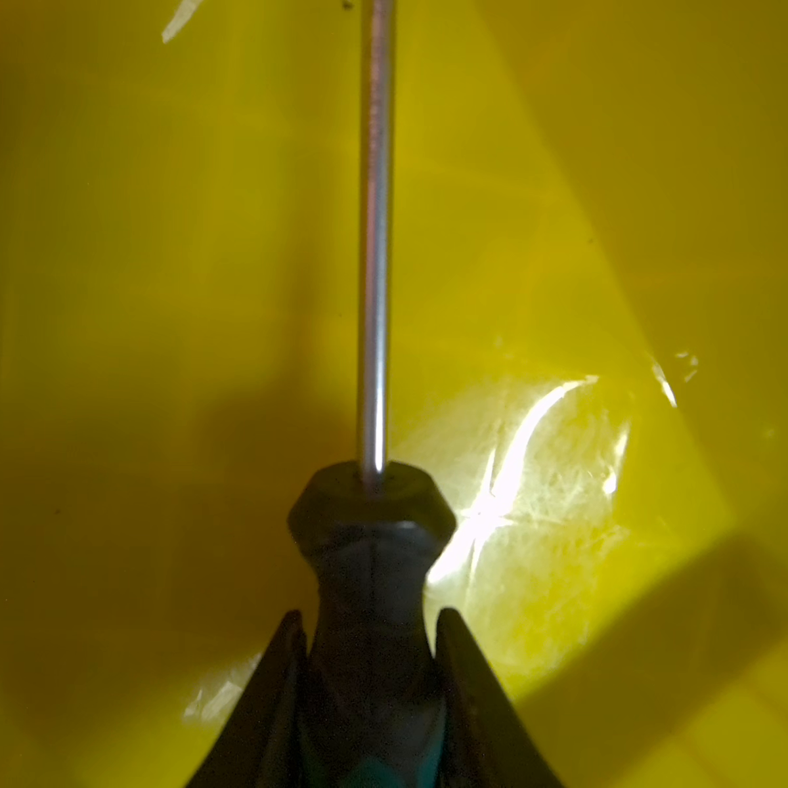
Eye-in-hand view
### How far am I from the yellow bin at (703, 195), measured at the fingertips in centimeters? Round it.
About 10 cm

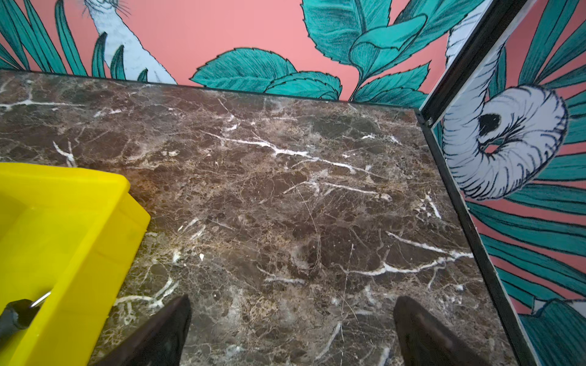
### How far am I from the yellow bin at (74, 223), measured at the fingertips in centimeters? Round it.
About 30 cm

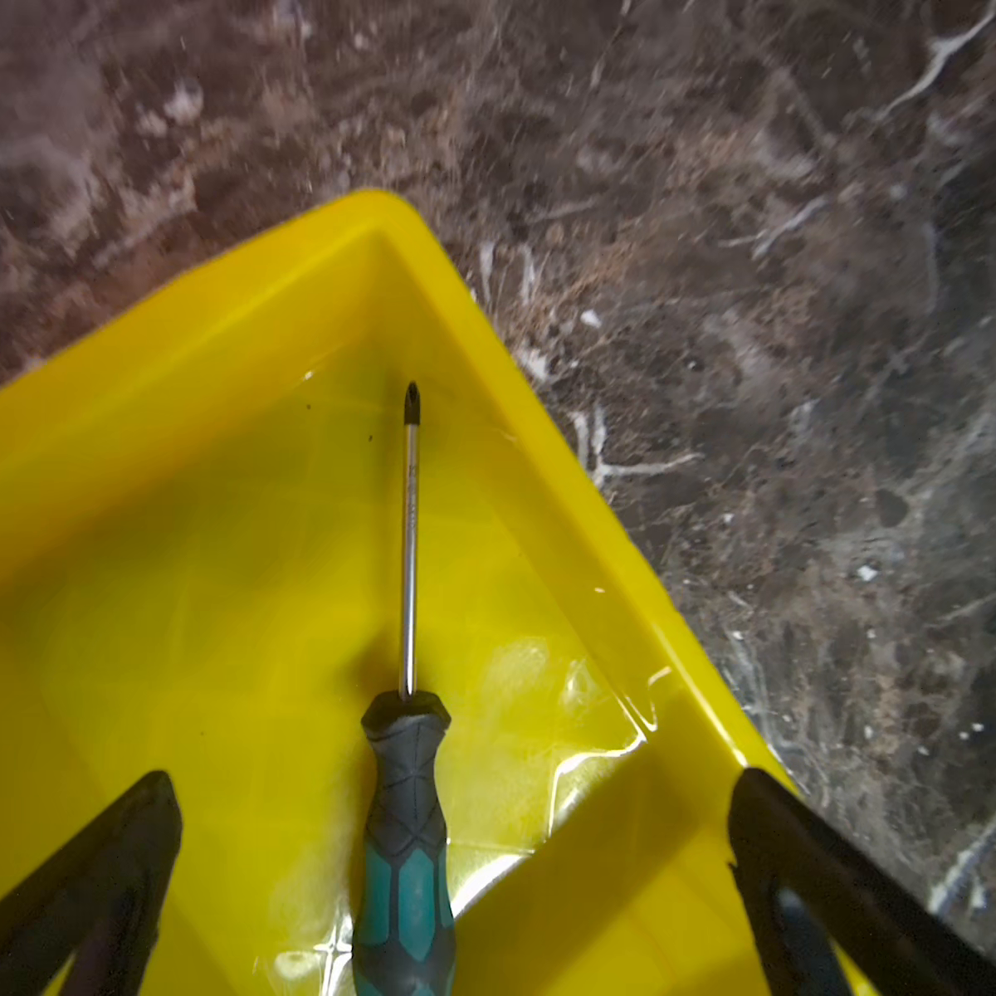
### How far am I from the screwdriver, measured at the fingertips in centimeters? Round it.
About 9 cm

